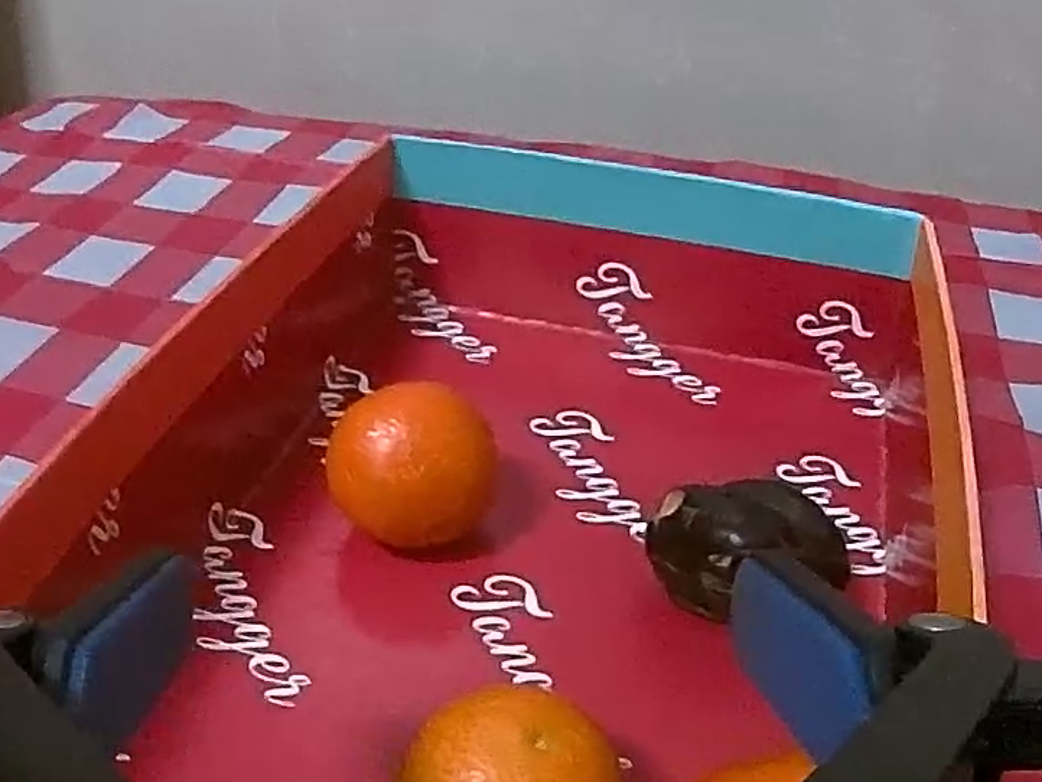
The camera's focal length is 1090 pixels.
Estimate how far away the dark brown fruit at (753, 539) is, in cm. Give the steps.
True size ≈ 4.0 cm
Edge pixels: (654, 567), (829, 518)
Apparent size = √((829 − 654)² + (567 − 518)²) = 182 px
Distance = focal length × true size / apparent size = 1090 × 4.0 / 182 = 24.0 cm
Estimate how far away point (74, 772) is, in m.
0.07
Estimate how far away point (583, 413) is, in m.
0.30
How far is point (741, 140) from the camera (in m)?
0.52
